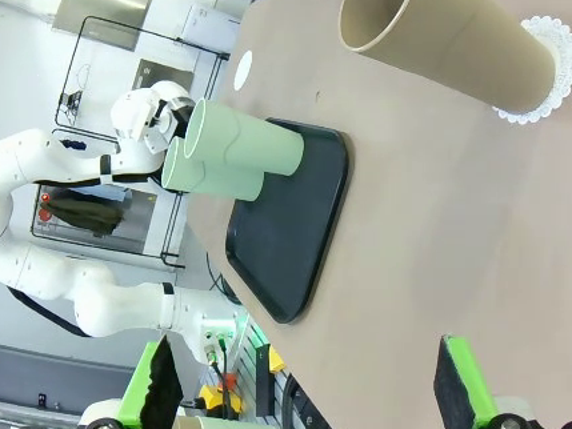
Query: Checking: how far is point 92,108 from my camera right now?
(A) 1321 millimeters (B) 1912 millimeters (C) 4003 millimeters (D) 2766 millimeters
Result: (C) 4003 millimeters
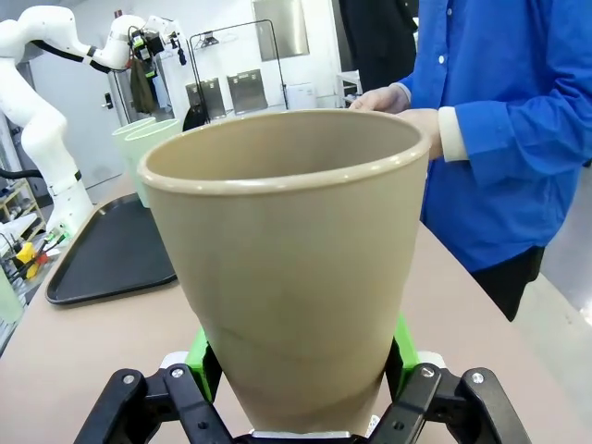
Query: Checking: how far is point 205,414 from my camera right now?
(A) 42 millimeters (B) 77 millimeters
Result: (B) 77 millimeters
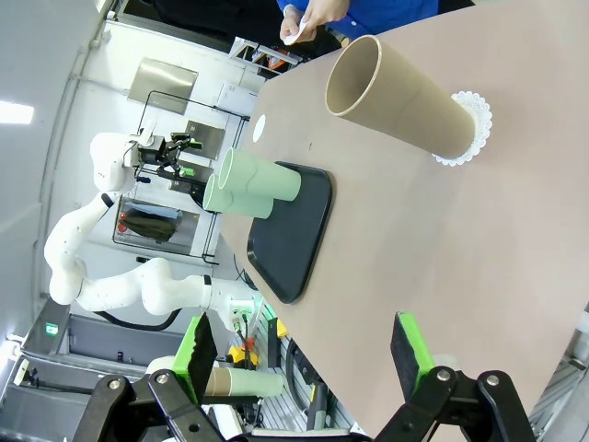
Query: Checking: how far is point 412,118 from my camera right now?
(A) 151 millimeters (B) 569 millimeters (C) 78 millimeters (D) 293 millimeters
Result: (D) 293 millimeters
